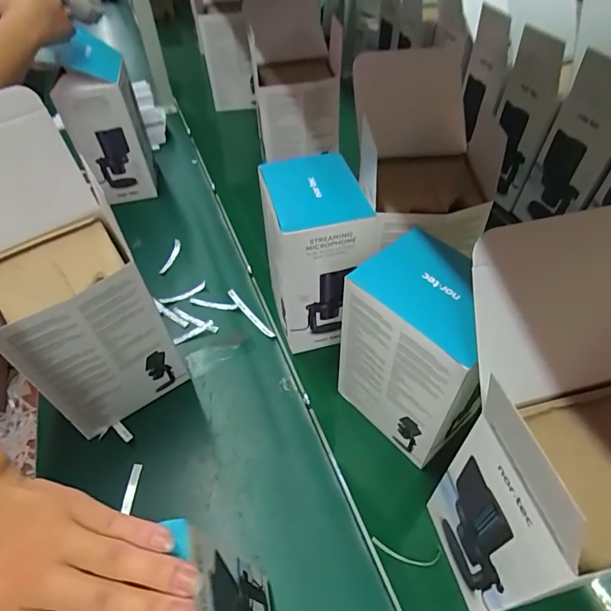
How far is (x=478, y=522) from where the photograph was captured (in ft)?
1.243

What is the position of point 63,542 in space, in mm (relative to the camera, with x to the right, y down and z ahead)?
(-136, 133, 242)

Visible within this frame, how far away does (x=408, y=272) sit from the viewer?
0.434m

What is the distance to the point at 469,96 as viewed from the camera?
33.37 inches

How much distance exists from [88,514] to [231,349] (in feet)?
1.327

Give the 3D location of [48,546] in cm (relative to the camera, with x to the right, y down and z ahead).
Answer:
(-14.3, 13.4, 23.9)

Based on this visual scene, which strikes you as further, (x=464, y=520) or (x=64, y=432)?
(x=64, y=432)

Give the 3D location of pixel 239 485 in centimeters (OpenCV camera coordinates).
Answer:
(-7.9, 21.7, 51.8)

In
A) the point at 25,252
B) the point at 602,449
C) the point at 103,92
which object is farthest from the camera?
the point at 103,92

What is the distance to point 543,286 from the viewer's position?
1.105ft

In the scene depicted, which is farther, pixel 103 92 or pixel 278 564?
pixel 103 92

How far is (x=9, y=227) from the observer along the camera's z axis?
46.0cm

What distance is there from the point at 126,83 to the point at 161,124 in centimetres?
21.3

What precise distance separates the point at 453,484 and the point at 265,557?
0.728 ft

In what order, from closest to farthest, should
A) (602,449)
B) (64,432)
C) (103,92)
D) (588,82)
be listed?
1. (602,449)
2. (64,432)
3. (588,82)
4. (103,92)

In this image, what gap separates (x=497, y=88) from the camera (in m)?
0.788

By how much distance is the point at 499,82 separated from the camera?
2.572 ft

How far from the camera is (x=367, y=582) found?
1.483 ft

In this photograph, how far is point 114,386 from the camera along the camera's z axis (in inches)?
20.96

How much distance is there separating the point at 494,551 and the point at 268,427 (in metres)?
0.300

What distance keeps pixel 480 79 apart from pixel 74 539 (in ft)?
2.968

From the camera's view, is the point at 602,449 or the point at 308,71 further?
the point at 308,71

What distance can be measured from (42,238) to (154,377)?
21.4 centimetres
